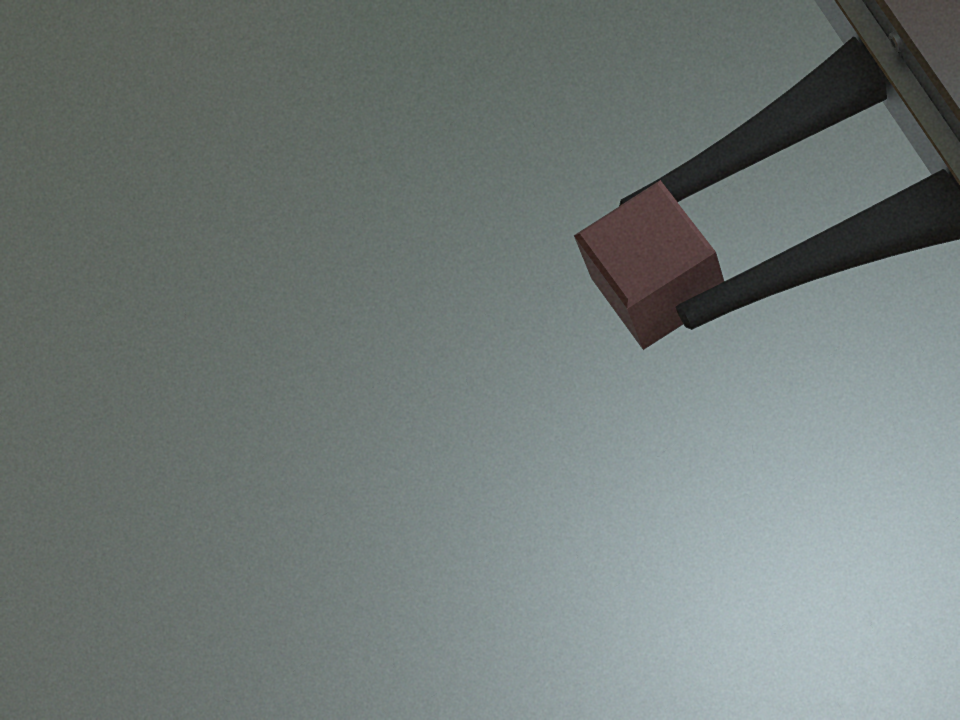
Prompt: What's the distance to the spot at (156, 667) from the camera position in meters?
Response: 1.48 m

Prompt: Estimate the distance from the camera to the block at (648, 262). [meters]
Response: 0.47 m

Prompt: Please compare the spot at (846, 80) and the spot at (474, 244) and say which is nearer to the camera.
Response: the spot at (846, 80)

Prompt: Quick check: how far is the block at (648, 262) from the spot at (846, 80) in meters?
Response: 0.07 m

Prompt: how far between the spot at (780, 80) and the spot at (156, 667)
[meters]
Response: 0.69 m

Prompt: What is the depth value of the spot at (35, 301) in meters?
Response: 1.57 m

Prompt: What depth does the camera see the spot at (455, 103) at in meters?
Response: 1.64 m

